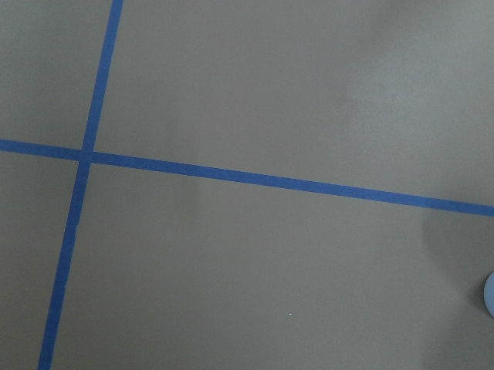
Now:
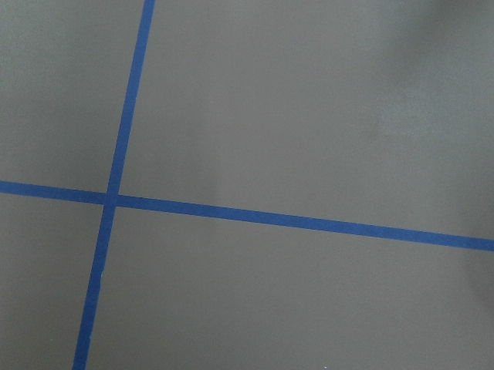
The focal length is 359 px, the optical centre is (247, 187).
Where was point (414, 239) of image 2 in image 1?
[376, 198]
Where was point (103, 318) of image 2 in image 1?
[78, 269]
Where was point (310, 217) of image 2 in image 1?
[279, 177]
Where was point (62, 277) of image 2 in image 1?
[38, 229]
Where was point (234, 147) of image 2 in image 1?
[207, 108]
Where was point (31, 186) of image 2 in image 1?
[6, 141]
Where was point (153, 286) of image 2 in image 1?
[127, 239]
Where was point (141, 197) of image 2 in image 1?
[116, 154]
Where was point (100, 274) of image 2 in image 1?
[75, 227]
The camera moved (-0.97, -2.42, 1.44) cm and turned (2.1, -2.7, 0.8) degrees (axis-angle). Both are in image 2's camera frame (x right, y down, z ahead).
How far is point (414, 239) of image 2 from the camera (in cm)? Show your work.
Match in image 1: (376, 198)
Lens distortion: small
With the camera's turn undone = (376, 198) rotated by (-2.1, 2.7, -0.8) degrees = (396, 210)
Disparity in y = 210 − 239 = -29 px
Pixels from centre = 210 − 187 = 23 px
Depth = (focal length × move down − pixels from centre × move ahead) / disparity = (359 × (-2.42) − 23 × 1.44) / (-29) = (-868.78 − 33.12) / (-29) = -901.9 / (-29) = 31.1 cm
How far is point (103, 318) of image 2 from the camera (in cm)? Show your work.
Match in image 1: (78, 269)
Lens distortion: small
With the camera's turn undone = (78, 269) rotated by (-2.1, 2.7, -0.8) degrees = (98, 283)
Disparity in y = 283 − 318 = -35 px
Pixels from centre = 283 − 187 = 96 px
Depth = (focal length × move down − pixels from centre × move ahead) / disparity = (359 × (-2.42) − 96 × 1.44) / (-35) = (-868.78 − 138.24) / (-35) = -1007.02 / (-35) = 28.8 cm
